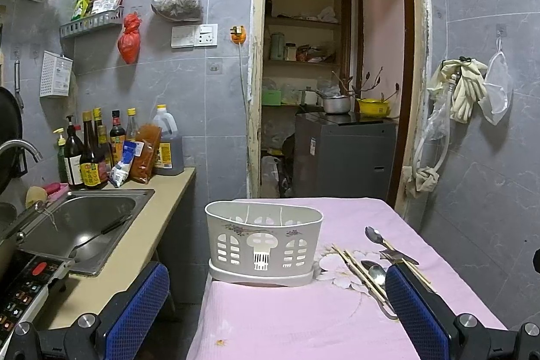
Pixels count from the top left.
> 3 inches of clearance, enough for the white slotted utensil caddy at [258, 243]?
no
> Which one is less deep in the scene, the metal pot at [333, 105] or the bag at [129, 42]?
bag
